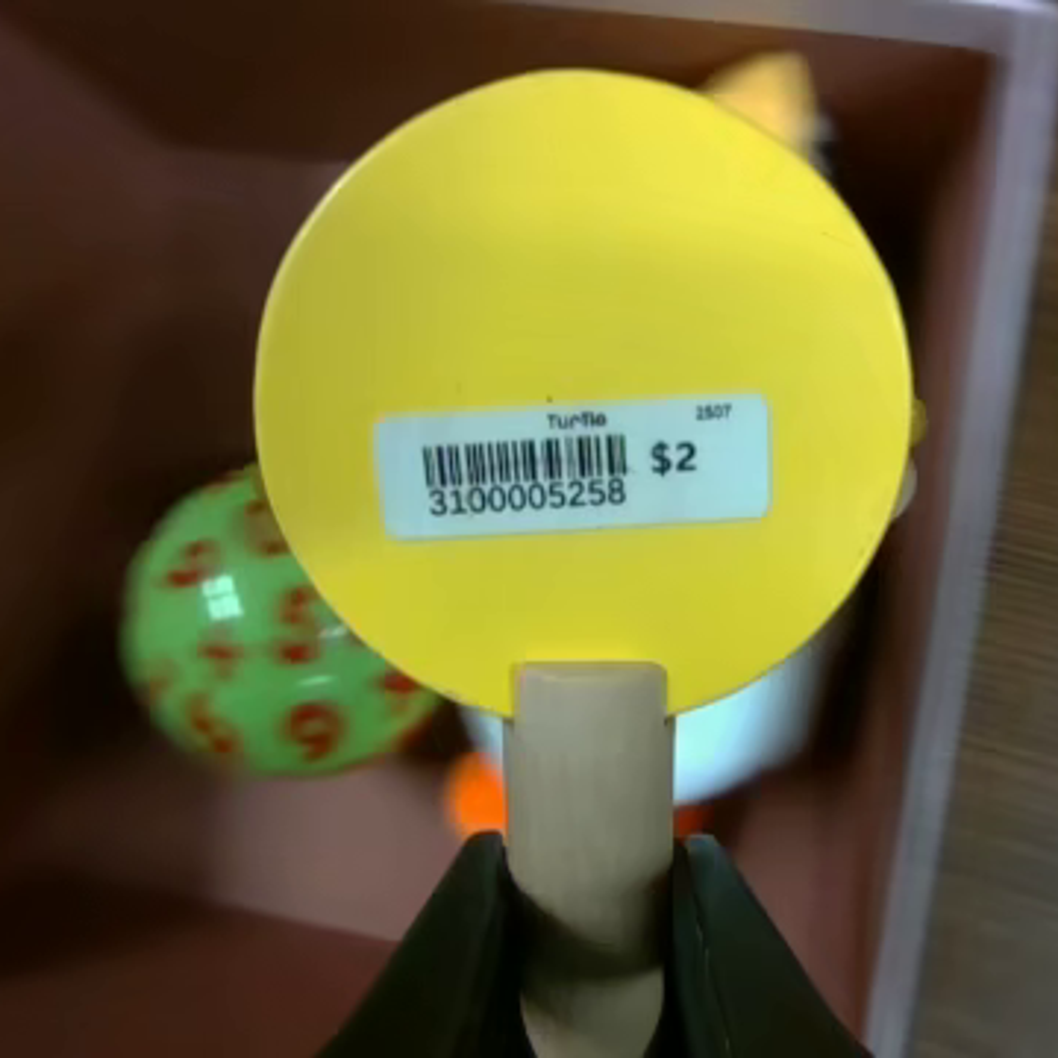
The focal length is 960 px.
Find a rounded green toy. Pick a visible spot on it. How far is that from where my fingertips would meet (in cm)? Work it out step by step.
Where the fingertips would meet: at (609, 876), depth ≈ 9.5 cm
Rounded green toy: at (263, 686), depth ≈ 17.2 cm
Ahead = object depth - fingertip depth = 17.2 - 9.5 = 7.7 cm
Right of the fingertips ≈ -6.3 cm
Down from the fingertips ≈ -0.6 cm
Straight-line distance = √(ahead² + right² + down²) = √(7.7² + (-6.3)² + (-0.6)²) = 10.0 cm
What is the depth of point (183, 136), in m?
0.233
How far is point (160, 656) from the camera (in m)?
0.172
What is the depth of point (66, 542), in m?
0.228
